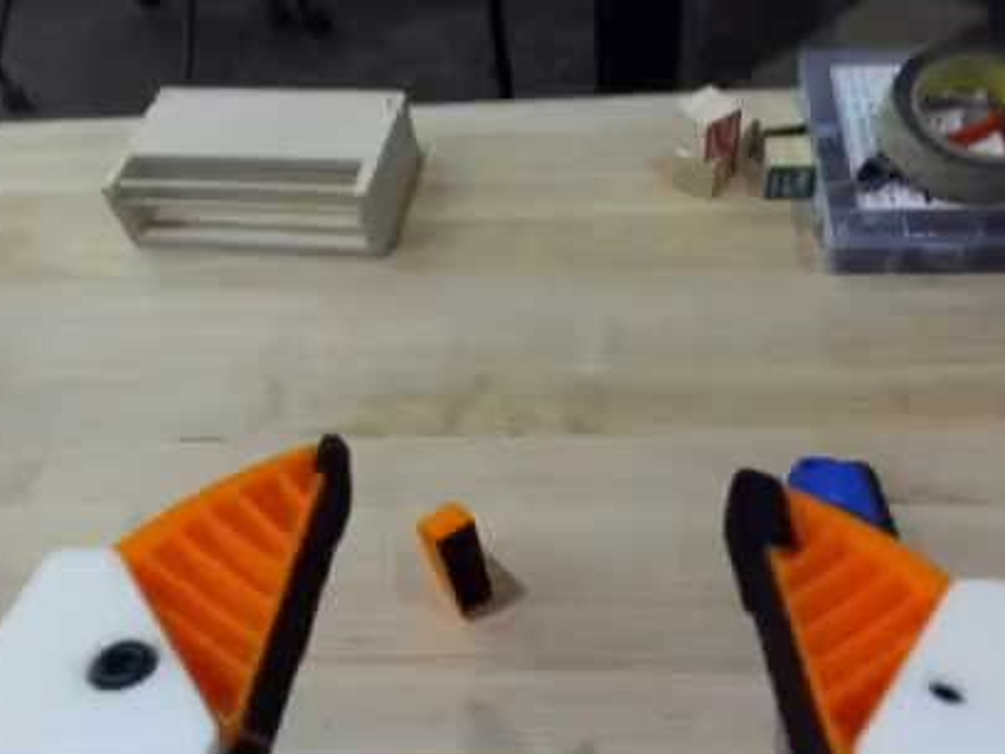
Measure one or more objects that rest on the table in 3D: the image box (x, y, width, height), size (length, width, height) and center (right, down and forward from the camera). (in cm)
- orange and black block: [416, 503, 79, 115]; [2.4, 1.7, 8.7]; [-2.0, 8.8, 41.5] cm

